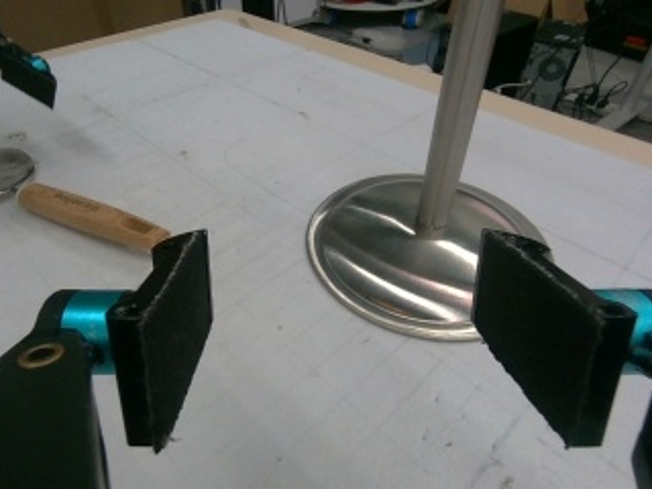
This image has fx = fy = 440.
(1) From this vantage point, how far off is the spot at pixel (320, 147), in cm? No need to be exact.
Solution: 37 cm, roughly.
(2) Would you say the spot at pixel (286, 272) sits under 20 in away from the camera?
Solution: yep
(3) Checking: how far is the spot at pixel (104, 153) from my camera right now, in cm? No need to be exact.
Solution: Somewhere near 35 cm.
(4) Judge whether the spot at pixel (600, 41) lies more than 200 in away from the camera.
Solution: nope
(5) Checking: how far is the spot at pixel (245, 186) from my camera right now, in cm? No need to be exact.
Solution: Close to 32 cm.
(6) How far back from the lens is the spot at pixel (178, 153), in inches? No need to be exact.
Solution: Roughly 14 in from the viewpoint.
